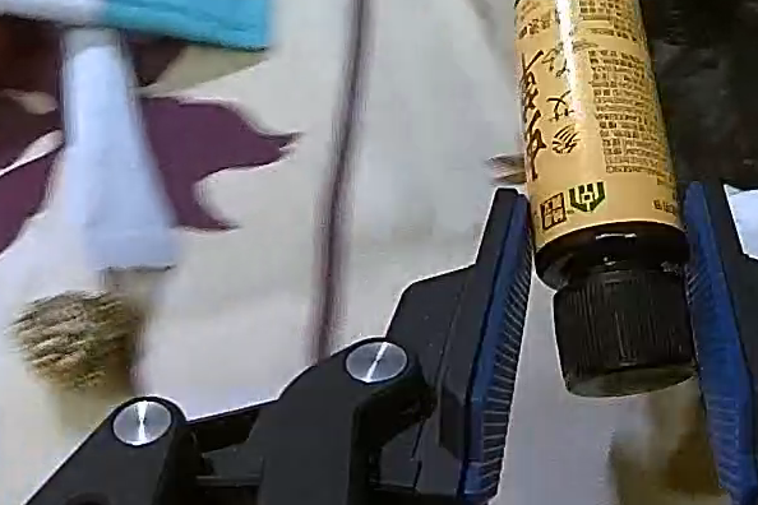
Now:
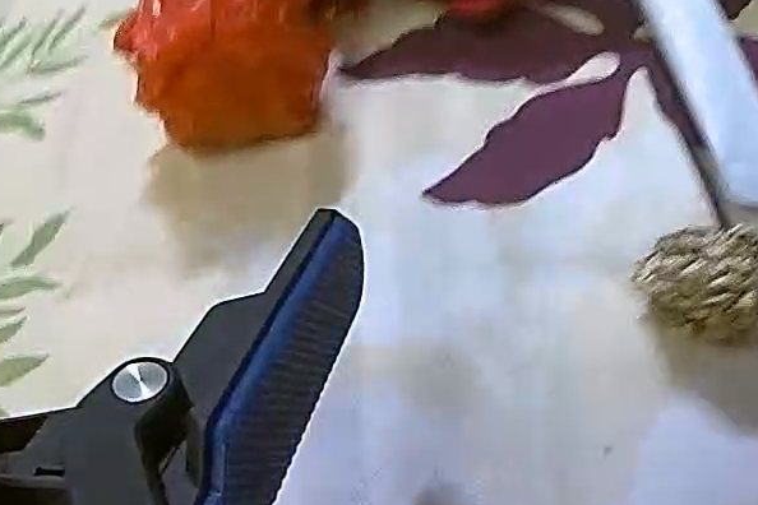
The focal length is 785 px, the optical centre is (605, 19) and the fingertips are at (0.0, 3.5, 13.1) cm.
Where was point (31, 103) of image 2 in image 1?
out of view
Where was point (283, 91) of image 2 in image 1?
out of view
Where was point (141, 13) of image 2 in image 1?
out of view
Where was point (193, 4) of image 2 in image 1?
out of view
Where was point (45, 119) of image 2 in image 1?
out of view
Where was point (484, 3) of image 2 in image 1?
out of view
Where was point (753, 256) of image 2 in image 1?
[95, 317]
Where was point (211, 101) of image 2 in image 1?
out of view
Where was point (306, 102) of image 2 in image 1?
out of view
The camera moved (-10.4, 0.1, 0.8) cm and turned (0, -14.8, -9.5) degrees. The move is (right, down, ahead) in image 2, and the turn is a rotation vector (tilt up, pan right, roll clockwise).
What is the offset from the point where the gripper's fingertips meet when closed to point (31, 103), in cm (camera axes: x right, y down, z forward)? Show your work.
Match in image 1: out of view, so can't triangulate
Depth: about 17.9 cm
Right of the camera: about -16.4 cm
Down from the camera: about 2.4 cm
From the fingertips = (right, down, depth) - fingertips = (-16.4, 2.4, 17.9) - (0.0, 3.5, 13.1) = (-16.4, -1.1, 4.8) cm
If I closed now, would that point be between the fingertips? no
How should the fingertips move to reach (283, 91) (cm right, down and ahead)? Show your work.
Match in image 1: out of view, so can't triangulate
Depth: about 16.5 cm
Right of the camera: about -7.2 cm
Down from the camera: about 1.6 cm
From the fingertips = (right, down, depth) - fingertips = (-7.2, 1.6, 16.5) - (0.0, 3.5, 13.1) = (-7.2, -1.9, 3.4) cm
If I closed now, would that point be between the fingertips? no
